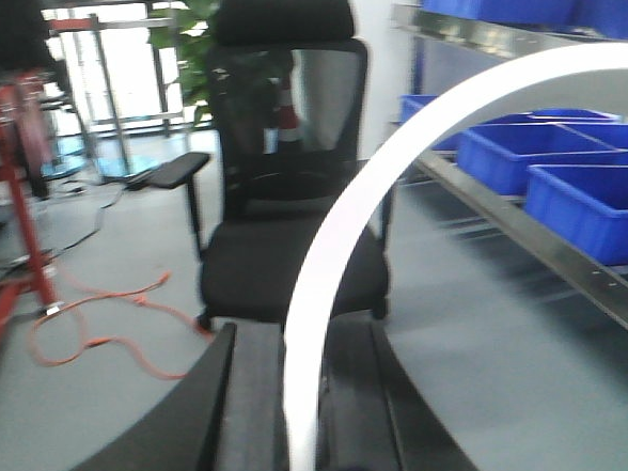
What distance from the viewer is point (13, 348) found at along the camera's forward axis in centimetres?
174.6

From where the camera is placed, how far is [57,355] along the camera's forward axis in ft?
5.52

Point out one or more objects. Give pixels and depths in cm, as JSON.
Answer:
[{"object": "white PVC pipe", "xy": [390, 178], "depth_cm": 10.8}]

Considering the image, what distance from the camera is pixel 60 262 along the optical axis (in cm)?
222.4

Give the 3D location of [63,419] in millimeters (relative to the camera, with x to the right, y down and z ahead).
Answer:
(-686, 503, 1462)

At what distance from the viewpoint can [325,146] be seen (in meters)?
1.59

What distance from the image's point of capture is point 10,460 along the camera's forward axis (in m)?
1.37

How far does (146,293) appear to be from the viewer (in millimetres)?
1982

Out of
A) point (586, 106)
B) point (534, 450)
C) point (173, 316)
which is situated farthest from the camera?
point (173, 316)

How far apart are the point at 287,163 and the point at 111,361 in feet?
2.68

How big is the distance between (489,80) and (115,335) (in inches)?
70.84

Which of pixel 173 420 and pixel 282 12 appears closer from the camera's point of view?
pixel 173 420

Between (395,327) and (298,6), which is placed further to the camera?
(395,327)

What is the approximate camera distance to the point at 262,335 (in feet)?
0.33

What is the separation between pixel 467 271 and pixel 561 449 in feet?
2.67

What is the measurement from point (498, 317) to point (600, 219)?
0.83m

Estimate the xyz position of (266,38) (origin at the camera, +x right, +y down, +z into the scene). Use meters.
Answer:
(-0.140, -0.582, 1.533)

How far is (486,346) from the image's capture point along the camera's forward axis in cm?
170.8
